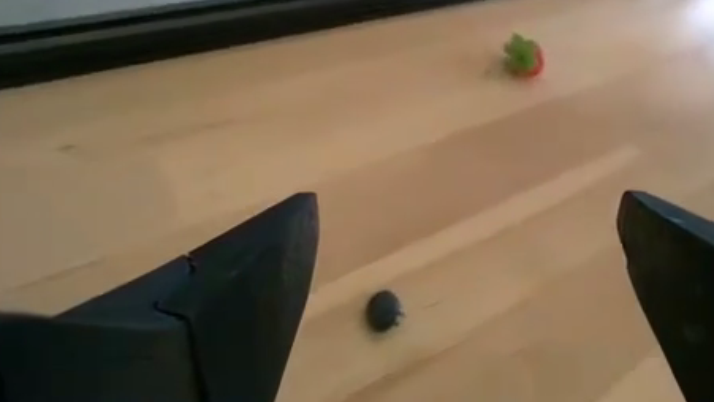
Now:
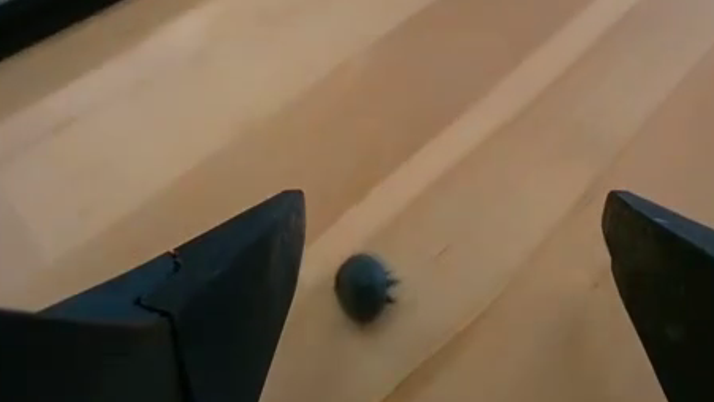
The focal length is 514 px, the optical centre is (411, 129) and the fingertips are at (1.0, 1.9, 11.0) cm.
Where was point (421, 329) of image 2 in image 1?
[409, 348]
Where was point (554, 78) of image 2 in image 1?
[534, 215]
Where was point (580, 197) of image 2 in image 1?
[531, 295]
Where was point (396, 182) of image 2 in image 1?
[417, 250]
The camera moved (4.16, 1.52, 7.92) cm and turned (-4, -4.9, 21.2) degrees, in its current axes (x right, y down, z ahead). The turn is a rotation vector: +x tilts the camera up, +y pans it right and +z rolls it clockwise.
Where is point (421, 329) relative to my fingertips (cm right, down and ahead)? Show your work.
Same point in image 1: (409, 348)
Lens distortion: small
Corrected for the turn = (409, 348) rotated by (4, 4.9, -21.2) degrees = (523, 288)
Shift in x = 523 − 421 = 102 px
Pixels from centre = 523 − 411 = 112 px
Depth = (focal length × move right − pixels from centre × move ahead) ÷ shift = (514 × 4.16 − 112 × 7.92) ÷ 102 = (2138.24 − 887.04) ÷ 102 = 1251.2 ÷ 102 = 12.3 cm
Right of the camera = (x − centre x) × depth ÷ focal length = (421 − 411) × 12.3 ÷ 514 = 0.2 cm
Down from the camera = (y − centre y) × depth ÷ focal length = (329 − 129) × 12.3 ÷ 514 = 4.8 cm
Offset = (right, down, depth) − fingertips = (0.2, 4.8, 12.3) − (1.0, 1.9, 11.0) = (-0.8, 2.9, 1.3) cm
Is that point where the fingertips would close? no
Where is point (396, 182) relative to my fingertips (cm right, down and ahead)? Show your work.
Same point in image 1: (417, 250)
Lens distortion: small
Corrected for the turn = (417, 250) rotated by (4, 4.9, -21.2) degrees = (496, 196)
Shift in x = 496 − 396 = 100 px
Pixels from centre = 496 − 411 = 85 px
Depth = (focal length × move right − pixels from centre × move ahead) ÷ shift = (514 × 4.16 − 85 × 7.92) ÷ 100 = (2138.24 − 673.2) ÷ 100 = 1465.04 ÷ 100 = 14.7 cm
Right of the camera = (x − centre x) × depth ÷ focal length = (396 − 411) × 14.7 ÷ 514 = -0.4 cm
Down from the camera = (y − centre y) × depth ÷ focal length = (182 − 129) × 14.7 ÷ 514 = 1.5 cm
Offset = (right, down, depth) − fingertips = (-0.4, 1.5, 14.7) − (1.0, 1.9, 11.0) = (-1.4, -0.4, 3.7) cm
Is that point where the fingertips would close? no
